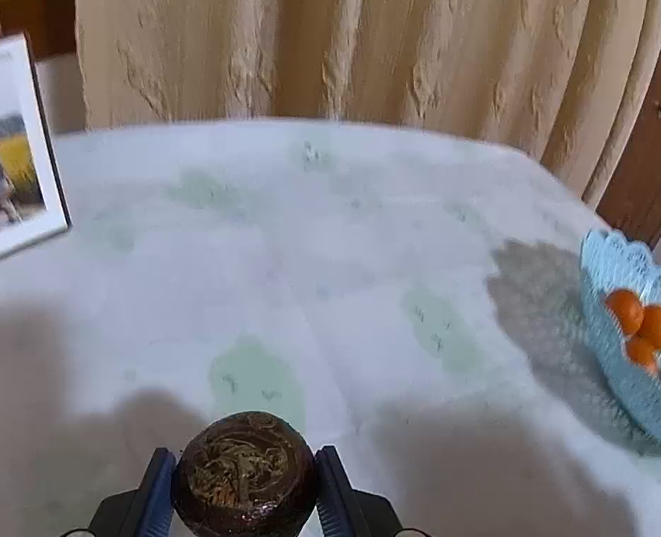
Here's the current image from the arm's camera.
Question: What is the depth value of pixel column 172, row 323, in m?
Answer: That's 0.213 m.

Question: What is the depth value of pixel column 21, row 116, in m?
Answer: That's 0.211 m.

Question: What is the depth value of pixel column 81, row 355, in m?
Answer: That's 0.184 m.

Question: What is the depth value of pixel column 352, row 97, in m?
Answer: That's 0.708 m.

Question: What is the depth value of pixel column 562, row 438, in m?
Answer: That's 0.212 m.

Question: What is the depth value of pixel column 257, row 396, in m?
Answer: That's 0.191 m.

